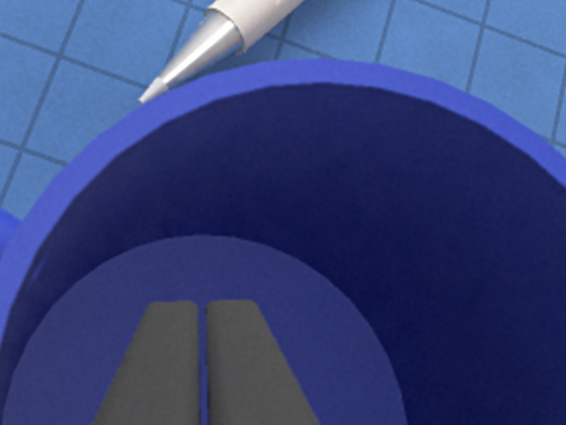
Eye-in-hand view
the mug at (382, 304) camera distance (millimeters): 182
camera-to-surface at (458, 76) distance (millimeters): 216
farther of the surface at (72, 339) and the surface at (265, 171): surface at (72, 339)
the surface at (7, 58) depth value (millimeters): 191
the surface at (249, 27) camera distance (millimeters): 194
